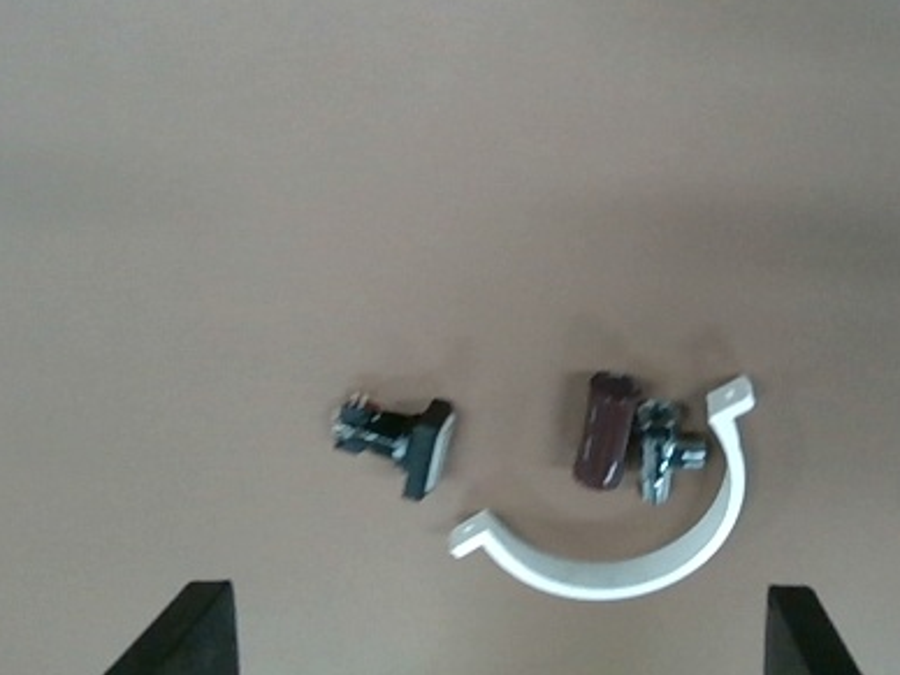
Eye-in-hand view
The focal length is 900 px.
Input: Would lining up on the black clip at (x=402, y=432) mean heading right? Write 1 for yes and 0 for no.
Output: 0
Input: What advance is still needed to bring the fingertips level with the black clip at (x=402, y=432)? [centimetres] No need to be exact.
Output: Around 34 centimetres to go.
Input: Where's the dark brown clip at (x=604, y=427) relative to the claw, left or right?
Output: That's right.
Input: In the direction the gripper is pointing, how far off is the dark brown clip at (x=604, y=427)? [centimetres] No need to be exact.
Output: Something like 33 centimetres.
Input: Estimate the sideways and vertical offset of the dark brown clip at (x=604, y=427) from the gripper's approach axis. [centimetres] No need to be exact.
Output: It's 4 centimetres to the right and 4 centimetres down in the gripper's frame.
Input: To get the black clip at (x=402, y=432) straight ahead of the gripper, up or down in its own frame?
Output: For pointing at the black clip at (x=402, y=432), the required vertical shift in the tool frame is down.
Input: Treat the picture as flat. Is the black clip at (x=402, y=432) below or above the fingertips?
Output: In the picture, the black clip at (x=402, y=432) is above the fingertips.
